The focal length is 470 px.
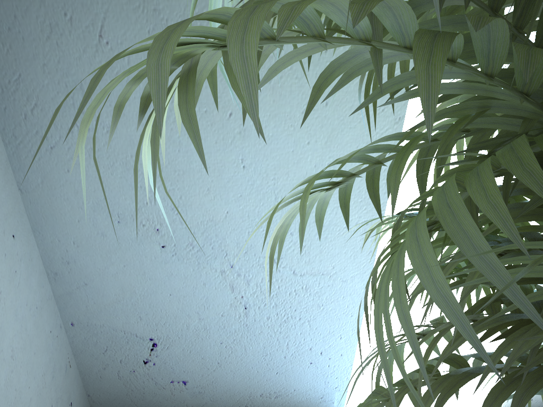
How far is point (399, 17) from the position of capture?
0.22 metres

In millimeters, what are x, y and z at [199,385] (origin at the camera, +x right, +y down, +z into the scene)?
(-305, 766, 1983)

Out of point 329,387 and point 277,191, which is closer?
point 277,191

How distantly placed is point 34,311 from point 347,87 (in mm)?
1200

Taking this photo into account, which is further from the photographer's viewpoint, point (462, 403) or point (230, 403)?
point (462, 403)

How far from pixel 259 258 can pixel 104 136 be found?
2.06 feet

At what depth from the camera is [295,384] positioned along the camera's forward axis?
2.00 metres

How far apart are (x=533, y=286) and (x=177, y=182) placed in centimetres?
109

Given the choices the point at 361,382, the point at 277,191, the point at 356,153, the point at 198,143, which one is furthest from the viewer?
the point at 361,382

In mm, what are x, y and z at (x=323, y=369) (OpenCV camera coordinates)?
(216, 688, 1945)

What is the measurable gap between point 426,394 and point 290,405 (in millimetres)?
1850

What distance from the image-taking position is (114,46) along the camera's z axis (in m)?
1.17

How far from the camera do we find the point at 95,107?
22 centimetres

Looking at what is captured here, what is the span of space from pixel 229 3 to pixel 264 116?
2.88ft

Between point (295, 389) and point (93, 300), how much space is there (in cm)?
93

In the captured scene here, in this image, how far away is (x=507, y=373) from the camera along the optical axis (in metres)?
0.39

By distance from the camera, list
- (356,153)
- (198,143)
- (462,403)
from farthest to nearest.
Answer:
(462,403)
(356,153)
(198,143)

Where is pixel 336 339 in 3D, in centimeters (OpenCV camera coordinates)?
(26, 53, 184)

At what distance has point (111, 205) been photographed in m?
1.45

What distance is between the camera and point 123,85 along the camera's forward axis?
1.23m

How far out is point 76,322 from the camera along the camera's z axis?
1743 mm

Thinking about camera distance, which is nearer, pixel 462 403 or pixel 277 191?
pixel 277 191

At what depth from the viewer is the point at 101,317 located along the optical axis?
173 centimetres
